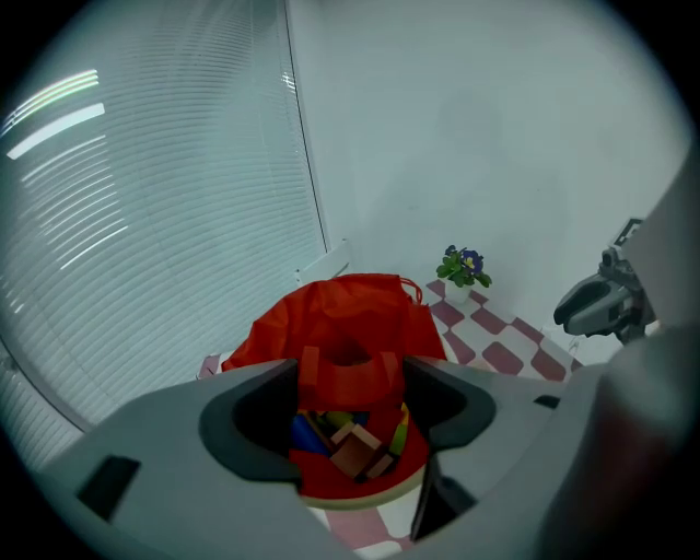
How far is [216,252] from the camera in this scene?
1.216 feet

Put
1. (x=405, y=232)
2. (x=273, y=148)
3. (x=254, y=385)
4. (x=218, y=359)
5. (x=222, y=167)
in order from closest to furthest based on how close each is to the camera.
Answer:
(x=254, y=385) < (x=222, y=167) < (x=218, y=359) < (x=273, y=148) < (x=405, y=232)

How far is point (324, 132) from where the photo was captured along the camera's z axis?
54.9 cm

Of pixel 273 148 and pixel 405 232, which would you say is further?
pixel 405 232

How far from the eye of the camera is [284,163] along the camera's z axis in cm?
48.5

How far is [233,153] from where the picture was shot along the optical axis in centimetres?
34.1

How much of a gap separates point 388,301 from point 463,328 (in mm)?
293

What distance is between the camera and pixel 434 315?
0.386 metres

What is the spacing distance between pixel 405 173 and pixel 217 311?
884 millimetres

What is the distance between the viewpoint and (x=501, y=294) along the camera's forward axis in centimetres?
64.5

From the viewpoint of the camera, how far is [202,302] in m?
0.355

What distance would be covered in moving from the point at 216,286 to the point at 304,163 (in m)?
0.525

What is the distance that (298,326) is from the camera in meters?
0.168

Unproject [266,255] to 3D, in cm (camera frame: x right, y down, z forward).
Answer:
(-27.9, -8.2, 50.5)

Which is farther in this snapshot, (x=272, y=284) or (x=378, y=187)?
(x=378, y=187)

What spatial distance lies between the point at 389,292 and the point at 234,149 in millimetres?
568

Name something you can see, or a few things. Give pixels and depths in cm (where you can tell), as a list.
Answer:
- red arch-shaped block [348, 376]
- red bag [327, 318]: 17.2 cm

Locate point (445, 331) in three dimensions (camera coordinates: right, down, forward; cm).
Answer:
(21.4, 11.8, 33.5)
